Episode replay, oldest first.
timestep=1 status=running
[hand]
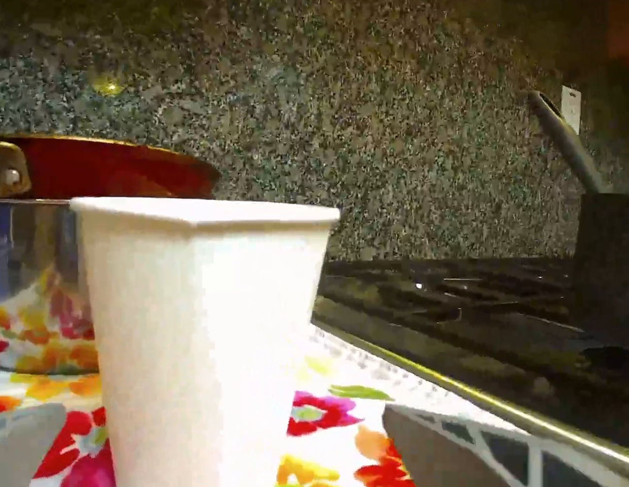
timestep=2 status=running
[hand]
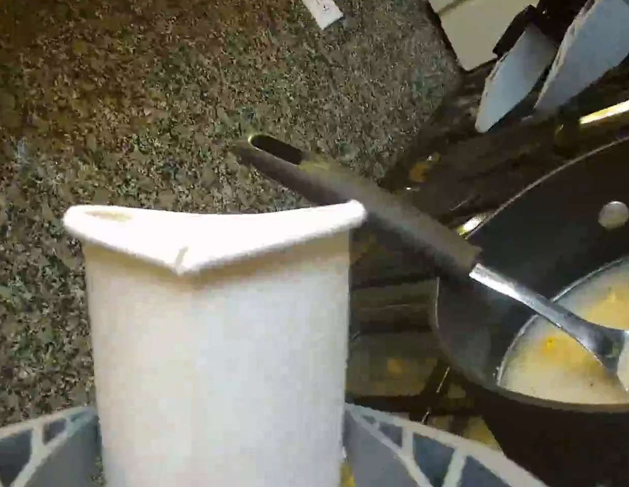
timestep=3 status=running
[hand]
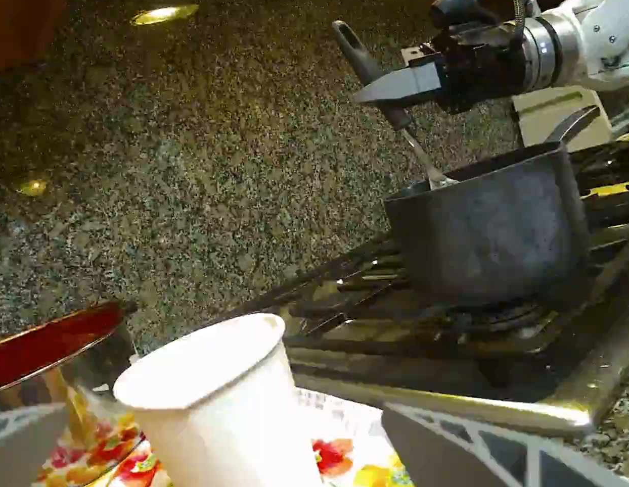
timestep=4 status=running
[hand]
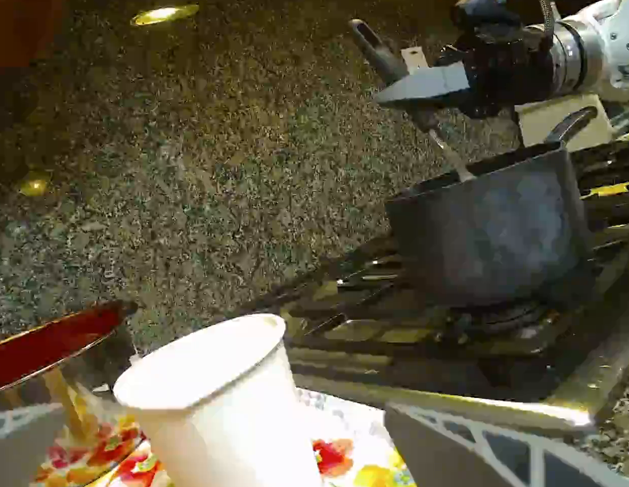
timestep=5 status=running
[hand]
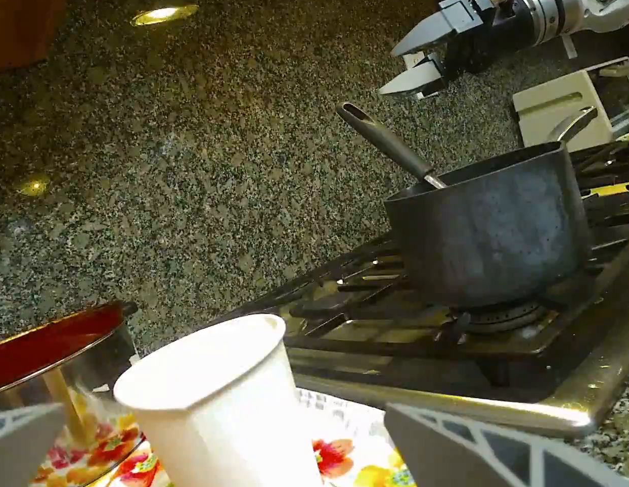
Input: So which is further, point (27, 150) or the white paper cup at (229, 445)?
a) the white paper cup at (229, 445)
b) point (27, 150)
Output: b
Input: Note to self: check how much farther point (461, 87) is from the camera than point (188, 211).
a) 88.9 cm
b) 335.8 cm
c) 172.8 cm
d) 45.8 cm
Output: d
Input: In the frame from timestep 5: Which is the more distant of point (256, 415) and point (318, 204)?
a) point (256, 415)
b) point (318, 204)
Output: b
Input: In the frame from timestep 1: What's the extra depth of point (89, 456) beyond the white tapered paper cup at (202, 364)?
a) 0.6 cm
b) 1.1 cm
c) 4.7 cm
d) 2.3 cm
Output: c
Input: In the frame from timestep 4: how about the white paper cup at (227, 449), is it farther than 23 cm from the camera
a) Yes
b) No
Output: b
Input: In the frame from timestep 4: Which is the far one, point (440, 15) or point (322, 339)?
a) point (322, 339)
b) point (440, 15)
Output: b
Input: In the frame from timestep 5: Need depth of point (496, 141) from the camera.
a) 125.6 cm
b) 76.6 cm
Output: a
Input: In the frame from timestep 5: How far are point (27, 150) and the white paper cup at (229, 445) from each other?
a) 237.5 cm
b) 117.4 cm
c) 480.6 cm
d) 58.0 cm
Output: d
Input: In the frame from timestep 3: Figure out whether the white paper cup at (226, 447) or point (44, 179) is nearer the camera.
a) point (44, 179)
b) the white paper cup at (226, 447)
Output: b
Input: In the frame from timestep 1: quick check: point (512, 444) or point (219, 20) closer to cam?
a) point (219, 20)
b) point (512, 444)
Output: b
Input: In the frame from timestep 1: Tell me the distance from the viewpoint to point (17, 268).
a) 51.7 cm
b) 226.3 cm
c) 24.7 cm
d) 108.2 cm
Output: c
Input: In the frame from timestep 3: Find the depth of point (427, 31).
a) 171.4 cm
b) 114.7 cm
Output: b
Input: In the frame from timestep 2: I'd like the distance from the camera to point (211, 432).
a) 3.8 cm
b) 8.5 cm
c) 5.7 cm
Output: b
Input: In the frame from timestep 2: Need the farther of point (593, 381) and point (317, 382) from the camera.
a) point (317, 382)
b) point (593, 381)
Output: b
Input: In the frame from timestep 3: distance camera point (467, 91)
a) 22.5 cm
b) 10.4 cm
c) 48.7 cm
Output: c
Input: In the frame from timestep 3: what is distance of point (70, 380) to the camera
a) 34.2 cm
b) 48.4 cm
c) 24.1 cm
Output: a
